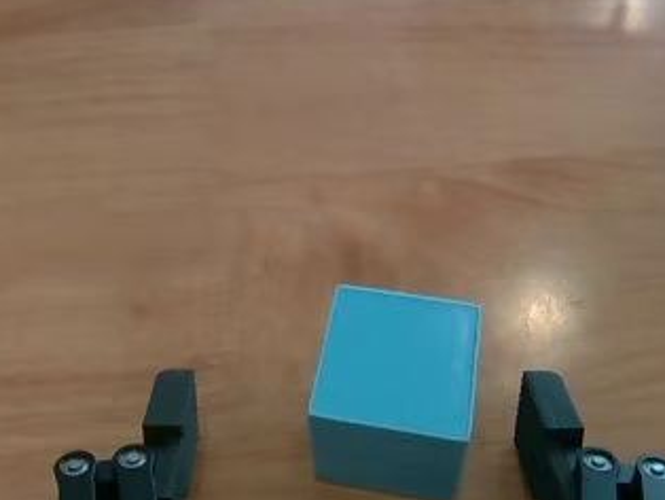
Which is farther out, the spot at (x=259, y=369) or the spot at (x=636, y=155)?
the spot at (x=636, y=155)

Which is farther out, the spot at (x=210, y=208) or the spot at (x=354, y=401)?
the spot at (x=210, y=208)

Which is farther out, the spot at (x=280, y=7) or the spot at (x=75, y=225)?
the spot at (x=280, y=7)

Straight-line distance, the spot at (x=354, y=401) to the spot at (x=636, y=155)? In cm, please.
12.6 centimeters

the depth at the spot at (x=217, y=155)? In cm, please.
24.0 centimeters

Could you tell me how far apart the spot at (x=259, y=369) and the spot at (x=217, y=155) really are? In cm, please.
7.2 centimeters

